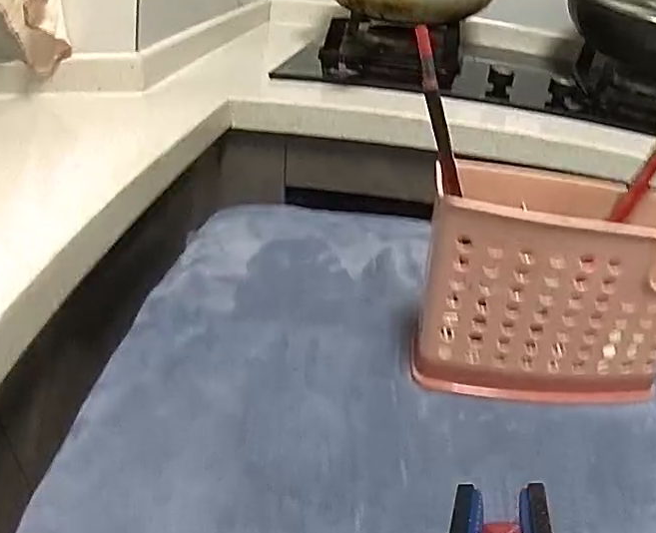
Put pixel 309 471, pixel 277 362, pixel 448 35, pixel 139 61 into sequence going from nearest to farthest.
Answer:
pixel 309 471 → pixel 277 362 → pixel 139 61 → pixel 448 35

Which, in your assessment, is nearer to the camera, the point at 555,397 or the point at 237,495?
the point at 237,495

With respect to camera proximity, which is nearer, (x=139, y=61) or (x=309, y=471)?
(x=309, y=471)

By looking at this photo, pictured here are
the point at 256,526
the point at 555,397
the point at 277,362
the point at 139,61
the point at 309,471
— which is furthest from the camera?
the point at 139,61

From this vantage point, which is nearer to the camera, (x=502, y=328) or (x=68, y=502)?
(x=68, y=502)

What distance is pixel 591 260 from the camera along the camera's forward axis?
351 mm

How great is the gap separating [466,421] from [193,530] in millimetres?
194

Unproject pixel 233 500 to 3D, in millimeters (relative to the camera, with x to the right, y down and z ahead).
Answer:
(-61, 134, 343)

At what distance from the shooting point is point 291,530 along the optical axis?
32.5 centimetres

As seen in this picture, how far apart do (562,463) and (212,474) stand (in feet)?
0.738

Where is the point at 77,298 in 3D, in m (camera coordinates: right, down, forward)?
(-0.220, 0.022, 0.503)

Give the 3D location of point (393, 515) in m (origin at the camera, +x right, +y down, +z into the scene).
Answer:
(0.034, 0.143, 0.333)

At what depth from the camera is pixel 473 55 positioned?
1.108m

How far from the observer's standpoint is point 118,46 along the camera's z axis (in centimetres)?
78.9

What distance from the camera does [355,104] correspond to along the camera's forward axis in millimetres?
782

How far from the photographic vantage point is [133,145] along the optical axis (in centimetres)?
63.9

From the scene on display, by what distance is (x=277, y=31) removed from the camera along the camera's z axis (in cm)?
119.3

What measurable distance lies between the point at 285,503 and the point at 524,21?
1163mm

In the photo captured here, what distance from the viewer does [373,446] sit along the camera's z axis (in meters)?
0.377

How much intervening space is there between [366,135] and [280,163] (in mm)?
130

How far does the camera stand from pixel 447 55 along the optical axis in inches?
38.59

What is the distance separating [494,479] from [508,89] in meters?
0.702

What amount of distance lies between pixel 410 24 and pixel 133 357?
2.503 feet
